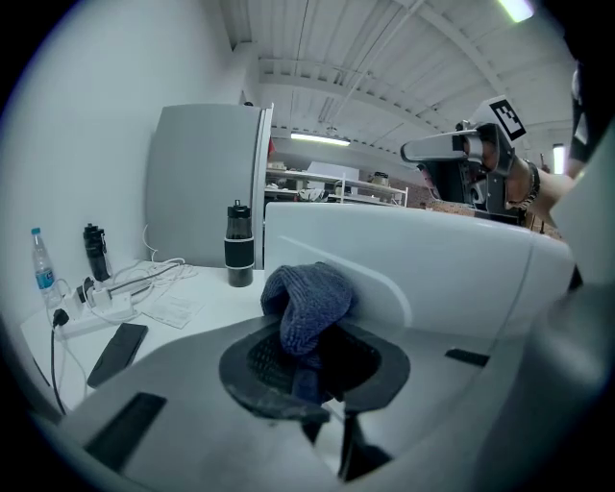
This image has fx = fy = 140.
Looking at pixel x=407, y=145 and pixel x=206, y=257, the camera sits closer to pixel x=407, y=145.
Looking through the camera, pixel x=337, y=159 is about 11.2 feet away.
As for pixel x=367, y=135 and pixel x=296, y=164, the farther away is pixel x=296, y=164.
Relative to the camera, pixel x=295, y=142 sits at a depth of 10.5 feet.
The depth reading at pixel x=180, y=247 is 1.7 feet.
